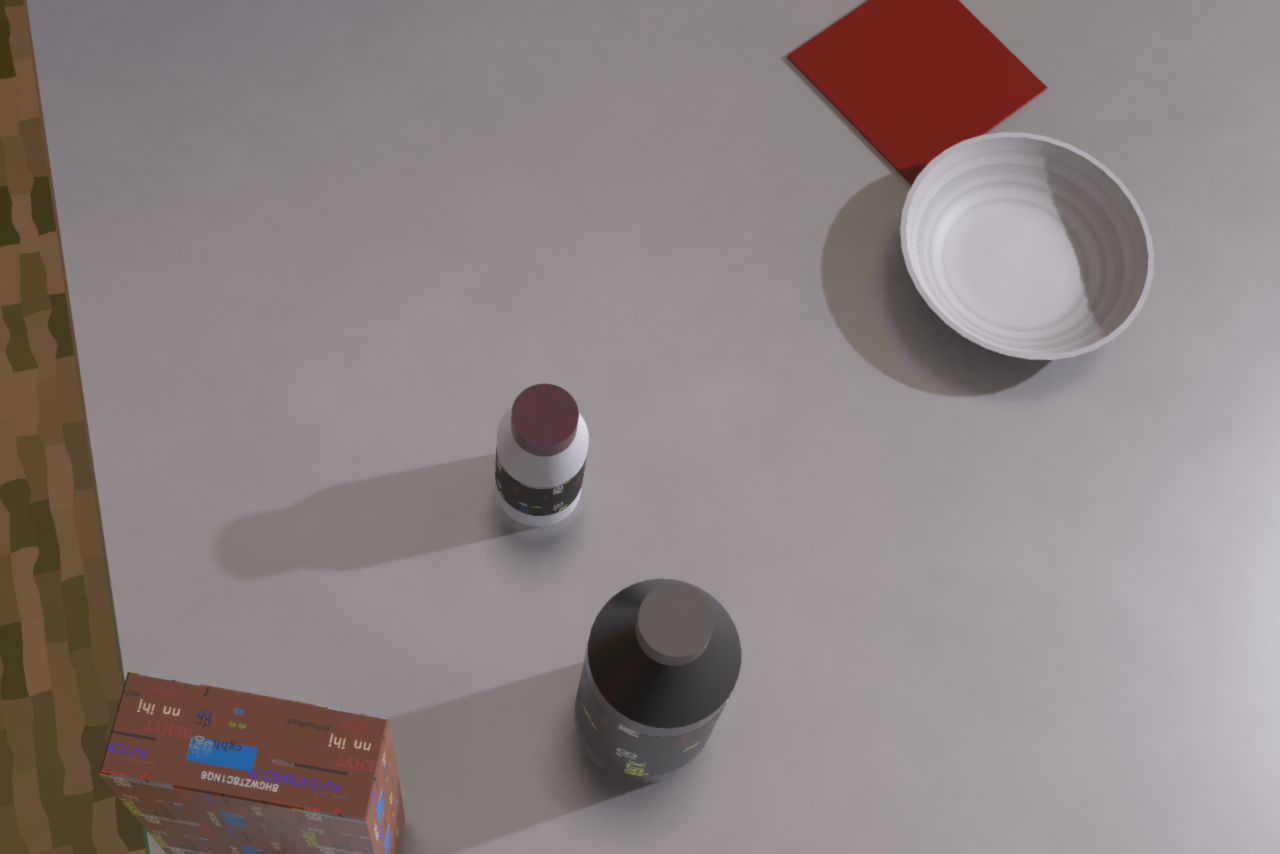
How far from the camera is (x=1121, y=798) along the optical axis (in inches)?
33.96

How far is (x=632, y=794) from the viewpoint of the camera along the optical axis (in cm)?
84.4

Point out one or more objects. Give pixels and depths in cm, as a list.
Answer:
- tile (916, 77): 100.8 cm
- box (252, 772): 64.7 cm

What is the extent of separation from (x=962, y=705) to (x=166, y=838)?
0.369m

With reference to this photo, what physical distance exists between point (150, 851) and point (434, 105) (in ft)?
1.339

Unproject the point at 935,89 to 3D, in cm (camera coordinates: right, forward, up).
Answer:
(16.1, 100.6, 18.4)

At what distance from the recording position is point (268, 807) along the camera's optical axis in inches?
25.55

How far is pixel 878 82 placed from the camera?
3.295ft

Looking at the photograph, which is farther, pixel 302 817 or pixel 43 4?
pixel 43 4

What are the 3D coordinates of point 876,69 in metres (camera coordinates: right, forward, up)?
(0.129, 1.008, 0.196)

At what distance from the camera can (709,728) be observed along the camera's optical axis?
78.9 centimetres

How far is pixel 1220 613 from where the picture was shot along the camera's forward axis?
903mm

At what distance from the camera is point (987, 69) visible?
39.92 inches

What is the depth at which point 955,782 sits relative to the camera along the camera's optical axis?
859mm

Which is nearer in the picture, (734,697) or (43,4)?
(734,697)

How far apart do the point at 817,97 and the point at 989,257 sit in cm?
13.0

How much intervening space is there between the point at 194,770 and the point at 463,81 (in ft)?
1.512
